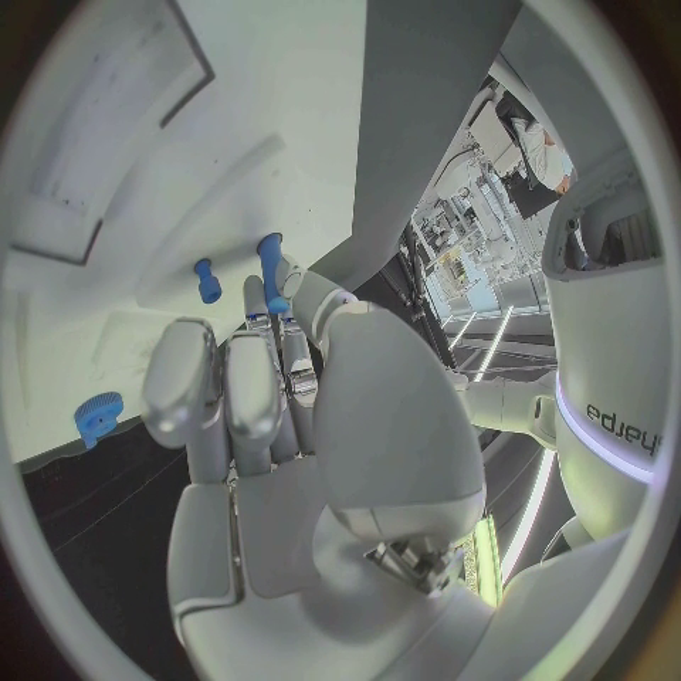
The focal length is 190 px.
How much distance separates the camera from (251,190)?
8.9 cm

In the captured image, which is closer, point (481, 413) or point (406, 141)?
point (406, 141)

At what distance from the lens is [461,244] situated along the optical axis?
2.750m

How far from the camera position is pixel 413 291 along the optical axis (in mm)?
675

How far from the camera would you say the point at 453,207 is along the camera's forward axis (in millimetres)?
2745

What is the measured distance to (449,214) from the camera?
2.858m

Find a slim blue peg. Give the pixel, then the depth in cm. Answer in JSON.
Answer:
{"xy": [270, 268], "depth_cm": 12.6}

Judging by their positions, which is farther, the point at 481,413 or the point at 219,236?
the point at 481,413

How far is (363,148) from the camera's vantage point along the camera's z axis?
113 mm

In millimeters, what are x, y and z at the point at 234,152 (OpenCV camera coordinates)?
(-44, -67, 63)

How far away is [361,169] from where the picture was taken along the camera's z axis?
0.135 meters

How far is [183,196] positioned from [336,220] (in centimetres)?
15.0

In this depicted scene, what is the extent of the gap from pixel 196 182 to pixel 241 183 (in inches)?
0.98

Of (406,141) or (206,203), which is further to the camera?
(406,141)

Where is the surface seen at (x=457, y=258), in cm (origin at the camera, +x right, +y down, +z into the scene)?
(219.6, -115.6, 286.7)

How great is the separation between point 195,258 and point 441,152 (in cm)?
27.4

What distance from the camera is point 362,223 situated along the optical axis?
0.764 ft

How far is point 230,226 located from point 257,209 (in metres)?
0.019
